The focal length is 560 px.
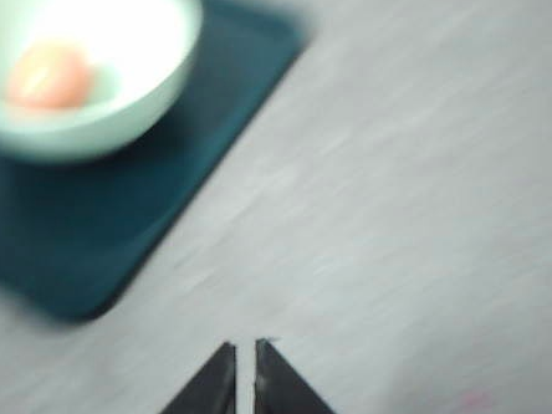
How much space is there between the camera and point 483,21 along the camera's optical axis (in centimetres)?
43.8

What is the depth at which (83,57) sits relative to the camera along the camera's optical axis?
0.334 m

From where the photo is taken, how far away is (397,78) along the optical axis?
39.7 cm

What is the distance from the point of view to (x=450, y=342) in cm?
28.3

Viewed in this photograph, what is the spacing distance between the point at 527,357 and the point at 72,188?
258 mm

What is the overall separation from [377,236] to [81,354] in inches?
6.63

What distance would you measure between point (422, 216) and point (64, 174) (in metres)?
0.210

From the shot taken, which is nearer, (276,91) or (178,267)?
(178,267)

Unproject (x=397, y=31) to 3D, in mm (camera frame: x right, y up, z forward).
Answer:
(89, 130, 428)

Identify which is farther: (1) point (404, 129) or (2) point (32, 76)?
(1) point (404, 129)

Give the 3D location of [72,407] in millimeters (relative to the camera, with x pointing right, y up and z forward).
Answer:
(-93, -92, 251)

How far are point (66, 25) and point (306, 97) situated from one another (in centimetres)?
16.0

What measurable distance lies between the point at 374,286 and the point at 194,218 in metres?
0.106

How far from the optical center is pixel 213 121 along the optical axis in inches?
14.07

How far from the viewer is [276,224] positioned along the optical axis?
31.9 cm

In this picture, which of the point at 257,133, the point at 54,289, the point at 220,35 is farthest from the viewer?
the point at 220,35

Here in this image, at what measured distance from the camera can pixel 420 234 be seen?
1.052 ft

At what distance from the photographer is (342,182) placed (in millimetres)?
340

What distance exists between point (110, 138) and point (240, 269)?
9.8 centimetres

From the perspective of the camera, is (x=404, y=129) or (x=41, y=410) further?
(x=404, y=129)

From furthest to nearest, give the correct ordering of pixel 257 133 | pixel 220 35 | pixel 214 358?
pixel 220 35 → pixel 257 133 → pixel 214 358

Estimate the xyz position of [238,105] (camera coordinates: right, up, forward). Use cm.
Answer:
(-2.5, 6.6, 36.4)

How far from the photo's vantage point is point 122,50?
1.171 feet
